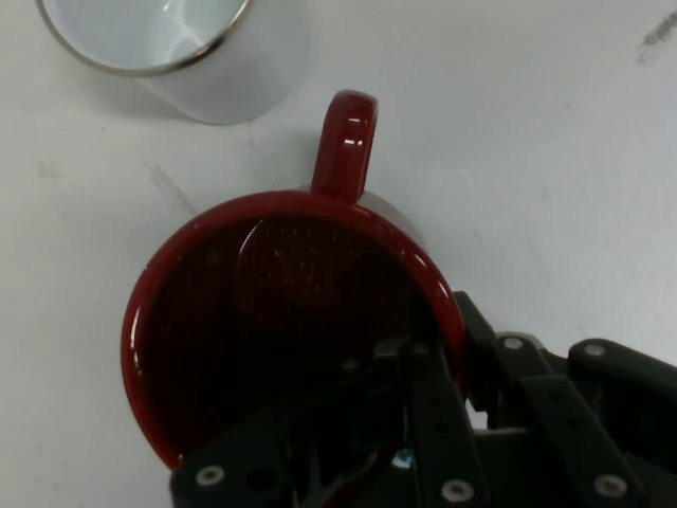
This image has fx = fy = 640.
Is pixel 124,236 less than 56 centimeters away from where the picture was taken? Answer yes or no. yes
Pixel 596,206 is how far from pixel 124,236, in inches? 7.8 inches
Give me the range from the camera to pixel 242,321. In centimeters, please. 23.6 centimeters
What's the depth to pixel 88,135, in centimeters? 29.3 centimeters
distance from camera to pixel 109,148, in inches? 11.4 inches
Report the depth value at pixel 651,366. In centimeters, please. 14.3 centimeters
